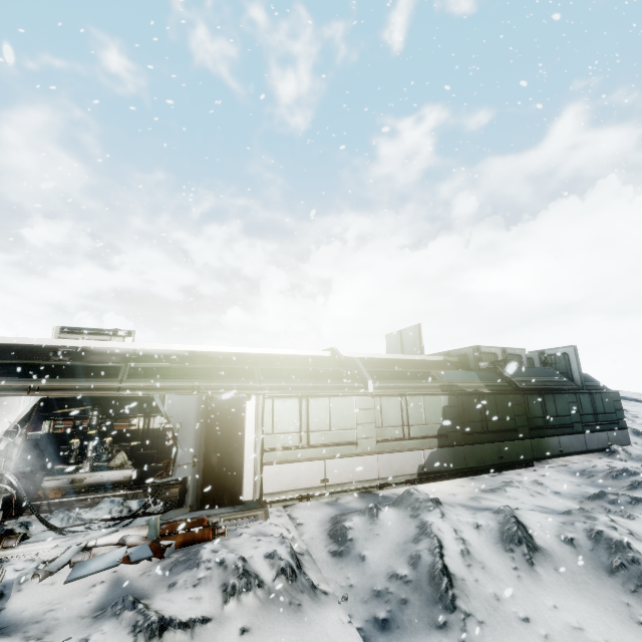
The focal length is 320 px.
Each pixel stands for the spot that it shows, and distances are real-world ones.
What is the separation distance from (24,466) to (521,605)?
58.7 ft

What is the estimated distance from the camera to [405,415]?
10750mm

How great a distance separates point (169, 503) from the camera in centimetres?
823

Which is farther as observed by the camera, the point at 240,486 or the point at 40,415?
the point at 40,415

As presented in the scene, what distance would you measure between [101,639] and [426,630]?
4379mm

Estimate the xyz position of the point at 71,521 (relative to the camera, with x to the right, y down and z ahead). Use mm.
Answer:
(-5403, 4337, 6957)

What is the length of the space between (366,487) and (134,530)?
19.9 feet

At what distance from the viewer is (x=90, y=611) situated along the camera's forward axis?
4.62 metres

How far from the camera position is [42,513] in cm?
913

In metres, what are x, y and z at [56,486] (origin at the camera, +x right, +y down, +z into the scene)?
(-9.53, 5.95, 11.58)

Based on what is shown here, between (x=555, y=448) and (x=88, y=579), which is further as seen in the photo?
(x=555, y=448)

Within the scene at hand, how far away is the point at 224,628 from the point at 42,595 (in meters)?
3.18

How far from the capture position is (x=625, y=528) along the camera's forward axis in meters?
6.81

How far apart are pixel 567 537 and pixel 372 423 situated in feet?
16.7

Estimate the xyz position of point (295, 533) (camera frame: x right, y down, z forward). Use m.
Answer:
(-0.59, 4.86, 7.35)

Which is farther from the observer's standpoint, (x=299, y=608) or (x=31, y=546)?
(x=31, y=546)

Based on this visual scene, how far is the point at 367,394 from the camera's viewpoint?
34.0 feet

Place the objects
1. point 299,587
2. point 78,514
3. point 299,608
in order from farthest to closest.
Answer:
point 78,514, point 299,587, point 299,608

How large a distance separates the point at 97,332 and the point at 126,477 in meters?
5.80

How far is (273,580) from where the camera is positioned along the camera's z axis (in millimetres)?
5152

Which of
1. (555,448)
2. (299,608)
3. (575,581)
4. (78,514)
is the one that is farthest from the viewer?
(555,448)

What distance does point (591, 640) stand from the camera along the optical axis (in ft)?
15.3

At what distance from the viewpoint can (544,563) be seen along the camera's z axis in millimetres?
6055
